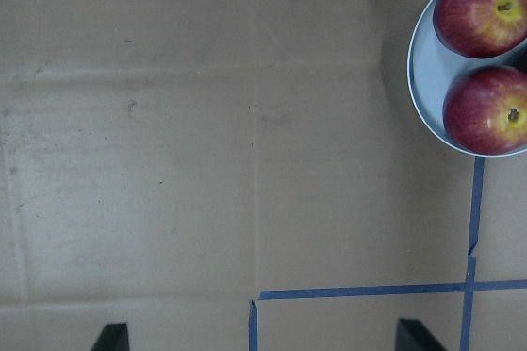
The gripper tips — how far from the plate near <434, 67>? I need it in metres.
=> The distance from the fingertips to the plate near <434, 67> is 0.361 m.
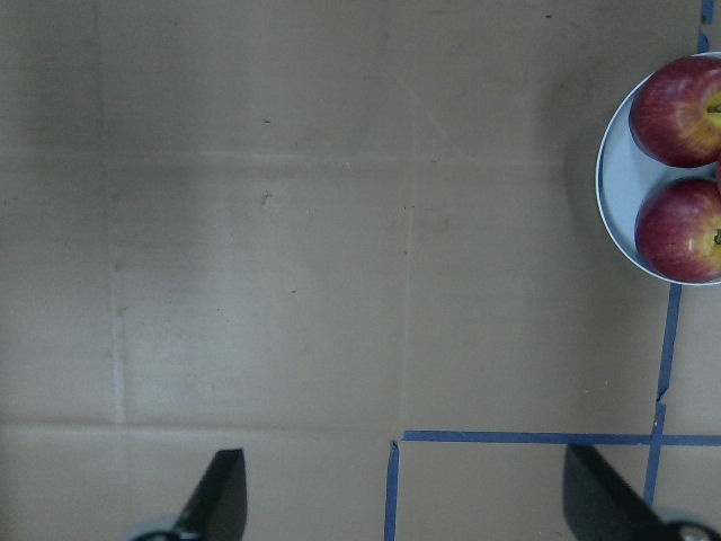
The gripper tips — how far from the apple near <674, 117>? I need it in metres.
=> The distance from the fingertips to the apple near <674, 117> is 0.329 m.
